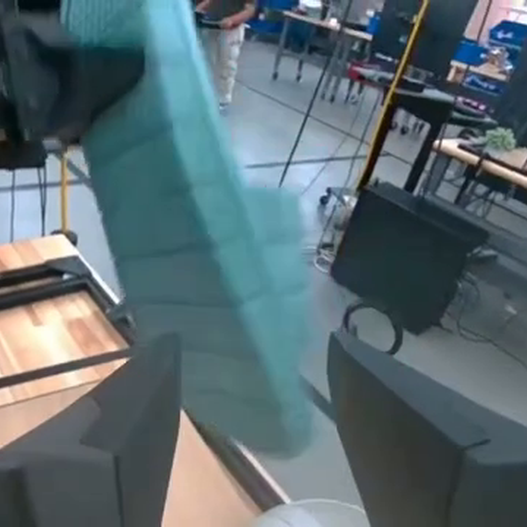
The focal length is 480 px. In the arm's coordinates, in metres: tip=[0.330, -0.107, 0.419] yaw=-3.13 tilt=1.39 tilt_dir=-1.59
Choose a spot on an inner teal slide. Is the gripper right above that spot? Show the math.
Inner teal slide: at (201, 232)
Going straight down, the gripper lands: below the picture
Error right in the picture ≈ -0.013 m
Error up in the picture ≈ 0.095 m
Picture right, in the arm's axes = (cos(yaw), sin(yaw)) = (cos(-3.13), sin(-3.13)) = (-1.000, -0.012)
Picture up, in the arm's axes = (-sin(yaw), cos(yaw)) = (0.012, -1.000)
Move = error right × picture right + error up × picture up = -0.013 × (-1.000, -0.012) + 0.095 × (0.012, -1.000) = (0.014, -0.095) m
Target = tip + move = (0.330, -0.107) + (0.014, -0.095) = (0.344, -0.202) m
Distance to move = √(0.014² + (-0.095)²) = 0.096 m
Lined up (within 0.02 m)? 0.096 ≥ 0.02, so no
